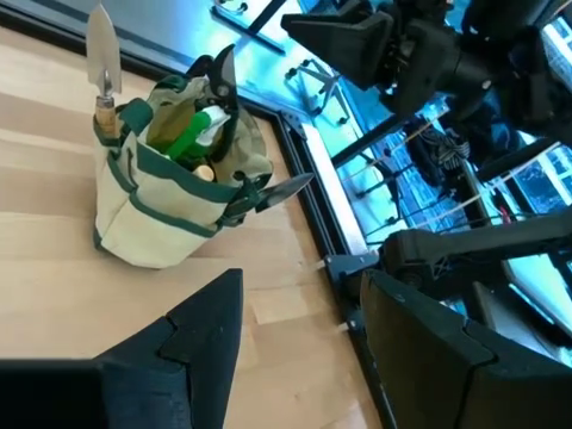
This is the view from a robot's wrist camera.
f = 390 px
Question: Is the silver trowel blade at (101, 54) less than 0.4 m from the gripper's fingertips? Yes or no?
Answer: yes

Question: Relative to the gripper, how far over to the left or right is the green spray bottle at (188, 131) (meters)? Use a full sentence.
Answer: The side-to-side move that centers the gripper on the green spray bottle at (188, 131) is 0.080 m to the left.

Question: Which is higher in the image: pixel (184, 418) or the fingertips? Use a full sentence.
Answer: In the image, the fingertips appear higher than pixel (184, 418).

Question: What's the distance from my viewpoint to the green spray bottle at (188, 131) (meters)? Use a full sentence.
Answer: The distance from the camera to the green spray bottle at (188, 131) comes out to 0.348 m.

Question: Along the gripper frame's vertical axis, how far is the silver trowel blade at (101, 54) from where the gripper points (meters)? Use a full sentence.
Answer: The up/down offset of the silver trowel blade at (101, 54) from the tool axis, in the gripper's own frame, is 0.075 m up.

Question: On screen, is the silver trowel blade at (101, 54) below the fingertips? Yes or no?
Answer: No.

